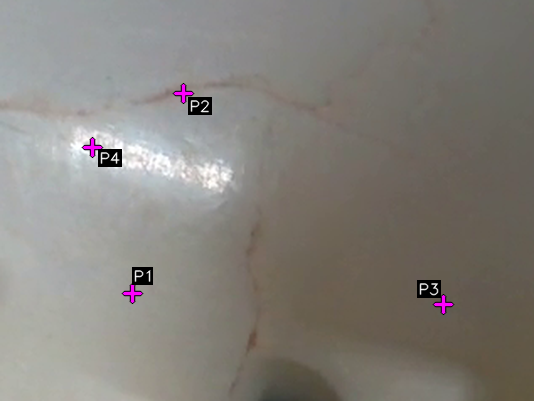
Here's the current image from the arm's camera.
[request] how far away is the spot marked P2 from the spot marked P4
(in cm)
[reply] 1.5 centimetres
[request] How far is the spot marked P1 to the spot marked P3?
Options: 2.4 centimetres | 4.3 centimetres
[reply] 4.3 centimetres
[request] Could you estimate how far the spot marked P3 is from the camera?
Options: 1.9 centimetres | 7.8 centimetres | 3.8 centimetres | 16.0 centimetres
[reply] 7.8 centimetres
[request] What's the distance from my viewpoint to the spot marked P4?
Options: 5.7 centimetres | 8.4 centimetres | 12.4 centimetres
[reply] 8.4 centimetres
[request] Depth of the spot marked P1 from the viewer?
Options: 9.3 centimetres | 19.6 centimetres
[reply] 9.3 centimetres
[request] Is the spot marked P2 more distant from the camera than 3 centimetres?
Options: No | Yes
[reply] Yes
